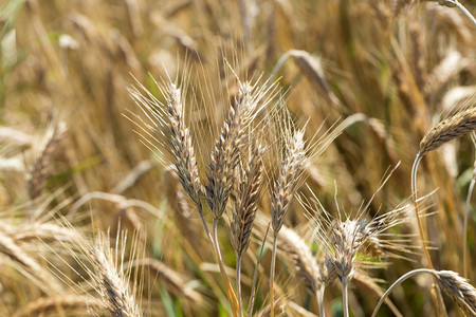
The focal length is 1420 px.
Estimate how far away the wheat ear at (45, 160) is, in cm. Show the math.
Endpoints: (59, 121), (29, 198)
True size ≈ 6.4 cm
Size in the image = √((59 − 29)² + (198 − 121)²) = 83 px
Distance from the camera = focal length × true size / size in the image = 1420 × 6.4 / 83 = 109.5 cm
